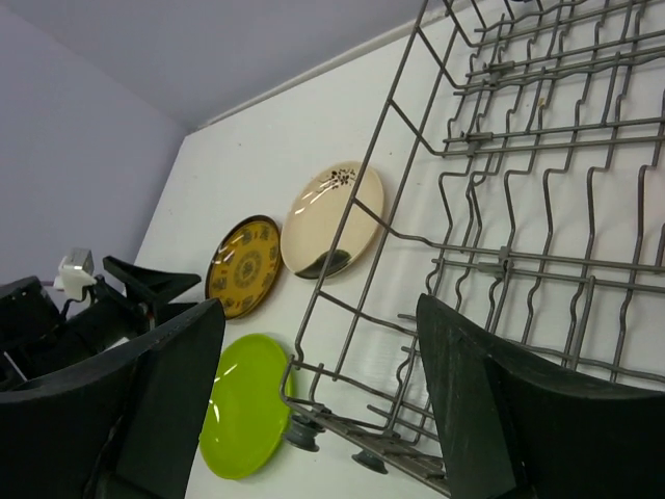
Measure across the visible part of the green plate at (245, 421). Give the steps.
Real size ≈ 14.5 cm
Edges: (231, 478), (267, 337)
Apparent size = √((267 - 231)² + (478 - 337)²) = 146 px
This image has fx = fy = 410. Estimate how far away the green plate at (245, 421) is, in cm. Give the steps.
Depth = focal length × real size / apparent size = 410 × 14.5 / 146 = 40.7 cm
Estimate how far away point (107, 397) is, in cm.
7.3
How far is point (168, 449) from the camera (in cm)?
9.9
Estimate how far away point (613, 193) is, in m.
0.297
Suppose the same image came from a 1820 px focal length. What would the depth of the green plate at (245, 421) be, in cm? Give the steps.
Depth = focal length × real size / apparent size = 1820 × 14.5 / 146 = 180.8 cm
